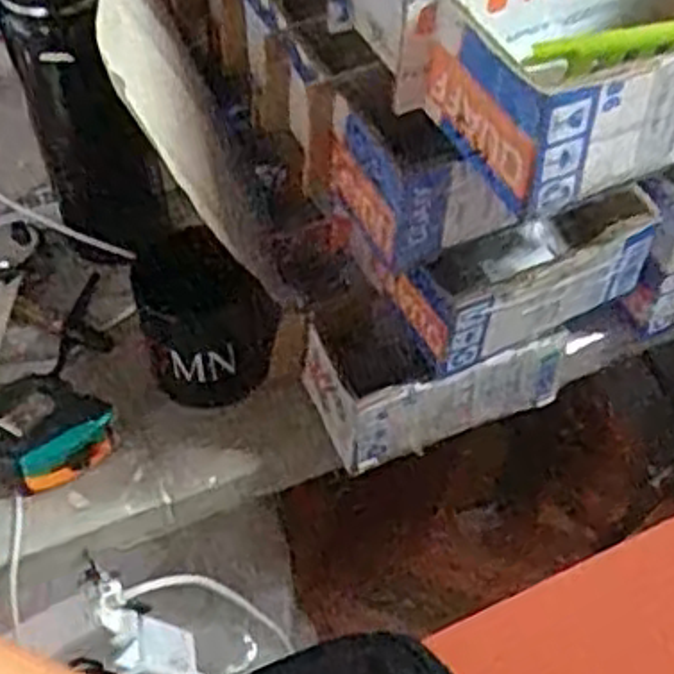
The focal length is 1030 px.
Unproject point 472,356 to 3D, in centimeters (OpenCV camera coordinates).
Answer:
(8.3, 1.2, 62.6)

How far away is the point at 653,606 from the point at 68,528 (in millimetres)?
370

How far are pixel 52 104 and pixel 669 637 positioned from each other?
0.541 meters

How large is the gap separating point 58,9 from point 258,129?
136 millimetres

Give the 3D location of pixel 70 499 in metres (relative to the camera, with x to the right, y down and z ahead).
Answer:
(-0.172, 0.105, 0.673)

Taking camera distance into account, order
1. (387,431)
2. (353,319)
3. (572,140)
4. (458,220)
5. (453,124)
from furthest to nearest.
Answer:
(353,319) → (387,431) → (458,220) → (453,124) → (572,140)

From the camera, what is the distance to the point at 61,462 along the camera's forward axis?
0.666 m

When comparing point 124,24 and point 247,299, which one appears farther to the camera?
point 247,299

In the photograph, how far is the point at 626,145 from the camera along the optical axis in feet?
1.520

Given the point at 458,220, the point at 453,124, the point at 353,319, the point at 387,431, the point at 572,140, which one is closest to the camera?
the point at 572,140

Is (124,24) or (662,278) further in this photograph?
(662,278)

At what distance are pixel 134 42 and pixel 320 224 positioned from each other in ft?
0.692

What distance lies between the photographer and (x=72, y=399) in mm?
676

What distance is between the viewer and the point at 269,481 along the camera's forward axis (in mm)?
697

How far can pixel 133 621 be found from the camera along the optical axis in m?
0.747

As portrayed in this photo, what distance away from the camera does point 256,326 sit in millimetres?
695

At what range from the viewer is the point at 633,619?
0.468 metres

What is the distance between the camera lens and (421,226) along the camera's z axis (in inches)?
21.43

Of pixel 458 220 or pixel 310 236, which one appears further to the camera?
pixel 310 236

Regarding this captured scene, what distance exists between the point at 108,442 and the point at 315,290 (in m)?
0.171

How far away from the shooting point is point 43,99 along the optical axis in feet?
2.415

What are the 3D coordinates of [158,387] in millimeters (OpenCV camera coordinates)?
(-121, 34, 707)

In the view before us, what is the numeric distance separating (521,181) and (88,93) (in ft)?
1.246
